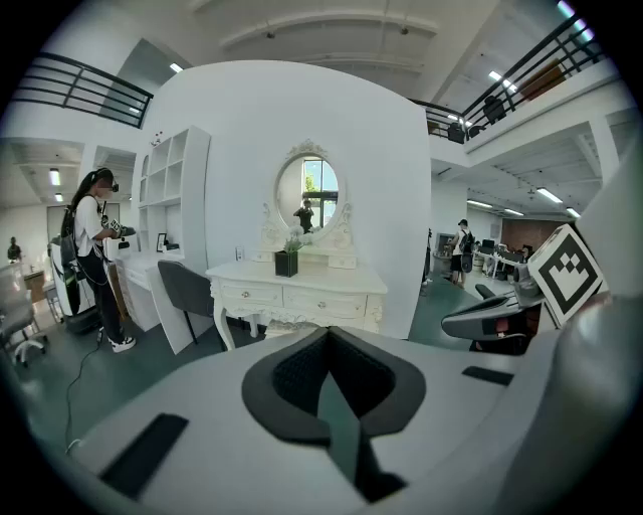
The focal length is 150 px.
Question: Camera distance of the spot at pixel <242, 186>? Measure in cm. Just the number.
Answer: 105.7

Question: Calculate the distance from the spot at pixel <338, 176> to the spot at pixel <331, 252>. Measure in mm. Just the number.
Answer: 513

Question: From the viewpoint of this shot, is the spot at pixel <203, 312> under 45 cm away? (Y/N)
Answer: N

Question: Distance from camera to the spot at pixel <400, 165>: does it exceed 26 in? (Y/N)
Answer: Y

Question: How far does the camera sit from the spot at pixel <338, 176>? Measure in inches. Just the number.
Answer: 37.1

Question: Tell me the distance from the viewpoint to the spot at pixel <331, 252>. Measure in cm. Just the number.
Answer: 92.4

